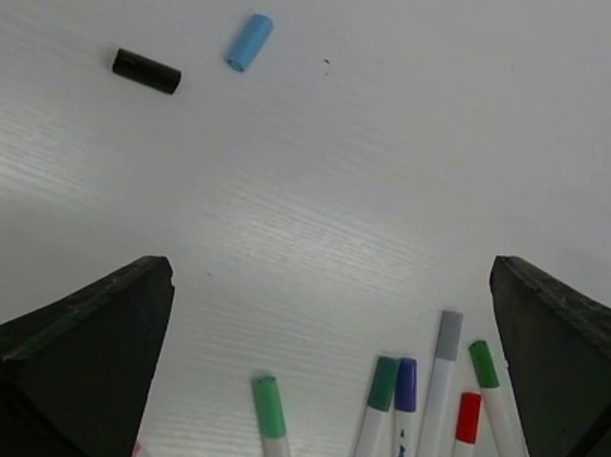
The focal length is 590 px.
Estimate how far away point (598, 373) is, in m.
0.087
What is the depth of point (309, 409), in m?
0.327
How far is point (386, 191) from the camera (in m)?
0.353
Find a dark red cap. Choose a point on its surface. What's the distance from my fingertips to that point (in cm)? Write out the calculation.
Where the fingertips would meet: pixel (330, 266), depth ≈ 14.9 cm
Dark red cap: pixel (467, 426), depth ≈ 37.7 cm
Ahead = object depth − fingertip depth = 37.7 − 14.9 = 22.8 cm
Right of the fingertips ≈ 7.9 cm
Down from the fingertips ≈ 12.8 cm
Total distance = √(ahead² + right² + down²) = √(22.8² + 7.9² + 12.8²) = 27.3 cm
